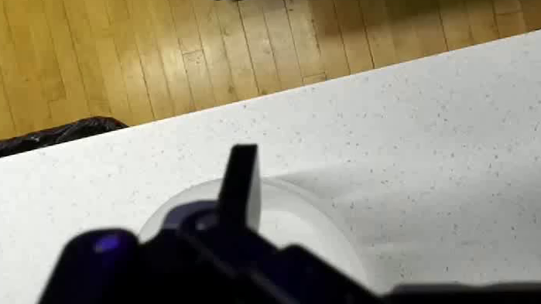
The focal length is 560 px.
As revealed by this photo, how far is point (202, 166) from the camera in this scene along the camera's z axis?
52.7 centimetres

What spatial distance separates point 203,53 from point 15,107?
1.864ft

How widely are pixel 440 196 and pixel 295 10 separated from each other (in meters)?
0.934

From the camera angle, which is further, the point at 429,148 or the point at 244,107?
the point at 244,107

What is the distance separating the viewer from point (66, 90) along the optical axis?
60.29 inches

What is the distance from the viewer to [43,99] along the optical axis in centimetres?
155.4

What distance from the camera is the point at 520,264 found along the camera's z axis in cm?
46.7

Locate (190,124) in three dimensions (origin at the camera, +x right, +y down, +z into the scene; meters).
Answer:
(-0.073, -0.025, 0.523)

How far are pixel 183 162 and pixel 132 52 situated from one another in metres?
1.007

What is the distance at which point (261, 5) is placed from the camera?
4.424ft

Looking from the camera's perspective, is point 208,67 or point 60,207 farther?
point 208,67

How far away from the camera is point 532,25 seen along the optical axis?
1175 mm

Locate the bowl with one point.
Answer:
(300, 214)

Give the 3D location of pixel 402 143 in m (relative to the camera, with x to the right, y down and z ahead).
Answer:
(0.112, -0.007, 0.475)

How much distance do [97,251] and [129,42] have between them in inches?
56.12

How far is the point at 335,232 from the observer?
435 millimetres

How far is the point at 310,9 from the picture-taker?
1.314 meters

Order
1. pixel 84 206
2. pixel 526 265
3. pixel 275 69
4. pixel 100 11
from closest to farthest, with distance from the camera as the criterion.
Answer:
pixel 526 265
pixel 84 206
pixel 275 69
pixel 100 11
